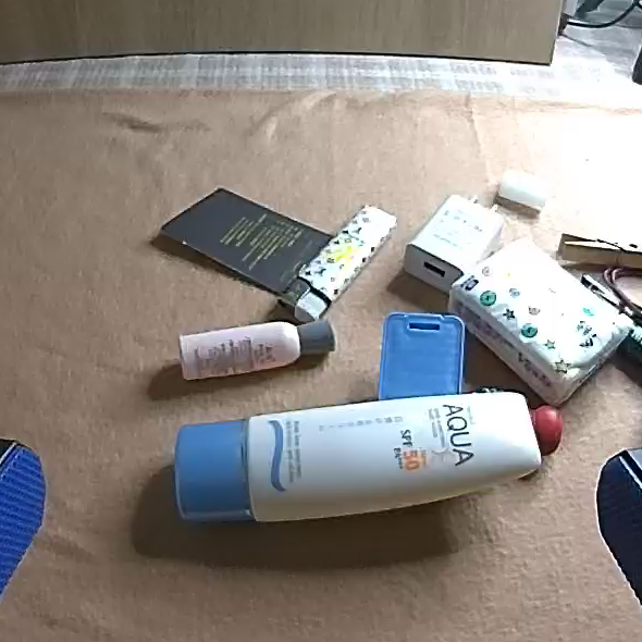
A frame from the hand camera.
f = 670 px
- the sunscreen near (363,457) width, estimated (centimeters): 4.4
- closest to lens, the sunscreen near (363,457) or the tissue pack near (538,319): sunscreen
